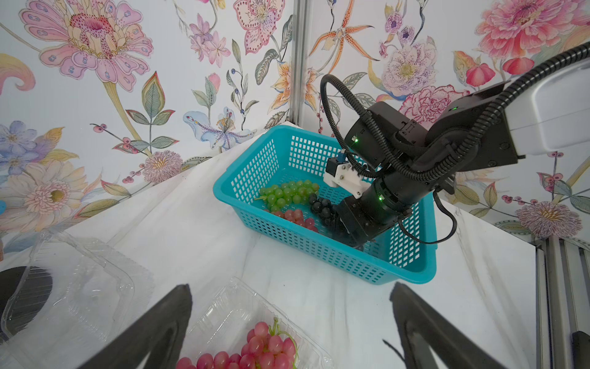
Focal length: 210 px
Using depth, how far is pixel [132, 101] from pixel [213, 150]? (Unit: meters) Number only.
0.22

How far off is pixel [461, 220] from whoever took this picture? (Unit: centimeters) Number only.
46

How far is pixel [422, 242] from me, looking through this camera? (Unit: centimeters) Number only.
29

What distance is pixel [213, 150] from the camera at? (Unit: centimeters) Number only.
59

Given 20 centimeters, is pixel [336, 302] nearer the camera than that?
no

